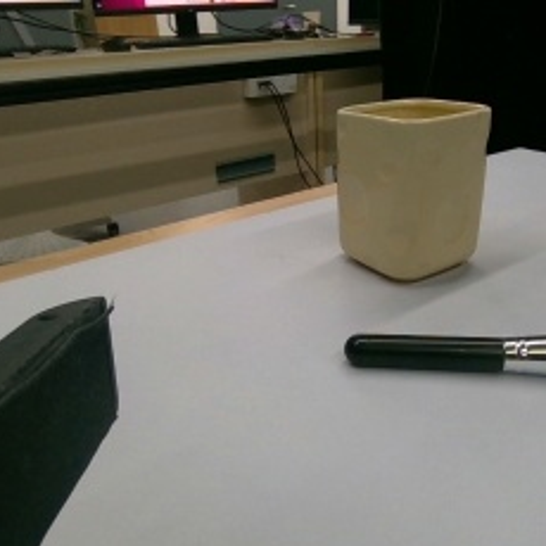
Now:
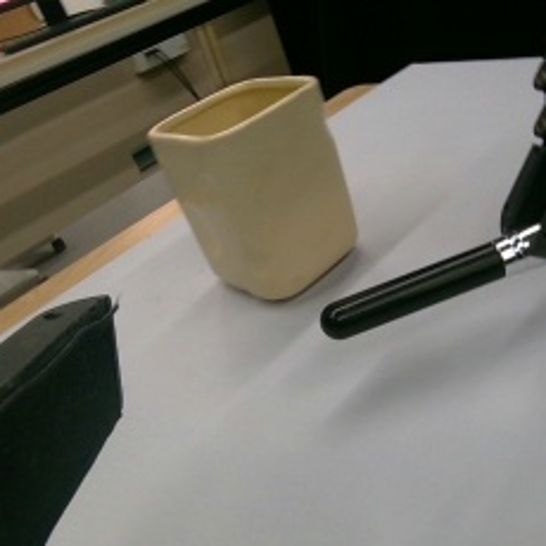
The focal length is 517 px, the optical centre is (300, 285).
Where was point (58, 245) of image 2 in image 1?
[112, 229]
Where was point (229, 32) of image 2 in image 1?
[334, 87]
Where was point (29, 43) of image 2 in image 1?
[162, 45]
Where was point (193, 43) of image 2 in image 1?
[301, 87]
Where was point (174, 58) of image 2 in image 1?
[282, 94]
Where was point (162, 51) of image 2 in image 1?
[274, 85]
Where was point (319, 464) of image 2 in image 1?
[438, 394]
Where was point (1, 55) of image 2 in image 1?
[134, 48]
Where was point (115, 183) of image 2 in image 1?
[192, 186]
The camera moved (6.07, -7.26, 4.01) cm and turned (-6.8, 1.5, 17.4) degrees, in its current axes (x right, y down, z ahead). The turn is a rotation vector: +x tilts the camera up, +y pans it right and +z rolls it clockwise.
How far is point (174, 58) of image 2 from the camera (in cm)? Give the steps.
Match in image 1: (282, 94)
Lens distortion: small
With the camera's turn undone = (282, 94) rotated by (6.8, -1.5, -17.4) degrees = (198, 38)
Disparity in x = 198 - 174 = 24 px
Pixels from centre = 198 - 300 = -102 px
Depth = (focal length * move right - pixels from centre * move ahead) / disparity = (517 * 6.07 - (-102) * 4.01) / 24 = (3138.19 - (-409.02)) / 24 = 3547.21 / 24 = 147.8 cm
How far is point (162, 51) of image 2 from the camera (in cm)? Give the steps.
Match in image 1: (274, 85)
Lens distortion: small
With the camera's turn undone = (274, 85) rotated by (6.8, -1.5, -17.4) degrees = (187, 31)
Disparity in x = 187 - 162 = 25 px
Pixels from centre = 187 - 300 = -113 px
Depth = (focal length * move right - pixels from centre * move ahead) / disparity = (517 * 6.07 - (-113) * 4.01) / 25 = (3138.19 - (-453.13)) / 25 = 3591.32 / 25 = 143.7 cm
